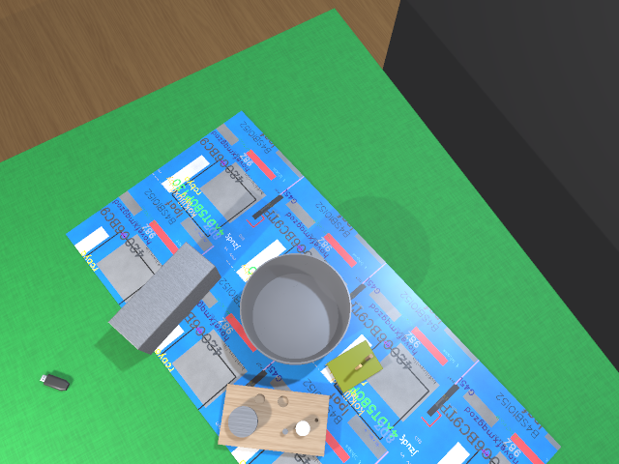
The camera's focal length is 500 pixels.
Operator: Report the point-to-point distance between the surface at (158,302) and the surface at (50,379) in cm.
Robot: 17.9 cm
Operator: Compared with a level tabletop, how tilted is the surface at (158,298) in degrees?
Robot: 0 deg
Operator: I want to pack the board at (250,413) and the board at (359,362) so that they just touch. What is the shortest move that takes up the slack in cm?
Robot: 1.8 cm
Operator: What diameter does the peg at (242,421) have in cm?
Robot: 3.7 cm
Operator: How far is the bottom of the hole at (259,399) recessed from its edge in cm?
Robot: 0.3 cm
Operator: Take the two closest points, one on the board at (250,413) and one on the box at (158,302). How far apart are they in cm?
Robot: 10.6 cm
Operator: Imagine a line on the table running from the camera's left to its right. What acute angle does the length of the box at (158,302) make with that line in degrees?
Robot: 51 deg
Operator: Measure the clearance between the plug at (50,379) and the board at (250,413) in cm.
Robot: 20.7 cm
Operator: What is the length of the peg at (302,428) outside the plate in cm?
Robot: 0.8 cm
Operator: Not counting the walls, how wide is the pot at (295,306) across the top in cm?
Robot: 13.9 cm
